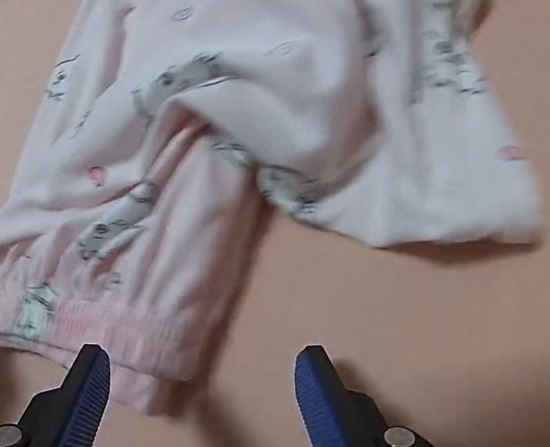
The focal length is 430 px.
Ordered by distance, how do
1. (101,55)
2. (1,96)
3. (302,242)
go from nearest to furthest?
1. (302,242)
2. (101,55)
3. (1,96)

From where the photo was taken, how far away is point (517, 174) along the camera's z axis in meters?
0.141

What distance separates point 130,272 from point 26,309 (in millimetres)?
72

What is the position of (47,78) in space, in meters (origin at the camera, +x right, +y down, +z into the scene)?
(-0.171, -0.117, 0.288)

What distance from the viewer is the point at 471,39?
0.557ft

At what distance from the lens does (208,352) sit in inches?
6.34

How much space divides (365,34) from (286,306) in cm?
11.7

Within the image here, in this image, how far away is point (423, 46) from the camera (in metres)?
0.170

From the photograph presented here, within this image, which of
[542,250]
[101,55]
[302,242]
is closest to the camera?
[542,250]

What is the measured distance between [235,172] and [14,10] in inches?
17.22

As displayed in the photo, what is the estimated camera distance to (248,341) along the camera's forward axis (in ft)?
0.516

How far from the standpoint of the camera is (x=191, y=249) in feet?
0.529

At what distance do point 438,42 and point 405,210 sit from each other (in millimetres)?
83

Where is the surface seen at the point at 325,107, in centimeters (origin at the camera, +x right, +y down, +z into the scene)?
(1.9, -4.2, 15.5)

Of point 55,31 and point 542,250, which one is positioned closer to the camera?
point 542,250

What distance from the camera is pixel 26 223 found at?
200 millimetres

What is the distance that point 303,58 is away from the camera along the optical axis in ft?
0.520

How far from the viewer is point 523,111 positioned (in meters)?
0.151

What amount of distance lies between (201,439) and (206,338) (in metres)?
0.040

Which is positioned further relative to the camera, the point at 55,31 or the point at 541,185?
the point at 55,31

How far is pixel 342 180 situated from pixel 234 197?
4.3 centimetres

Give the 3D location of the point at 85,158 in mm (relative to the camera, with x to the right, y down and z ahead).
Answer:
(-91, -33, 194)

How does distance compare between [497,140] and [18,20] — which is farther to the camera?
[18,20]
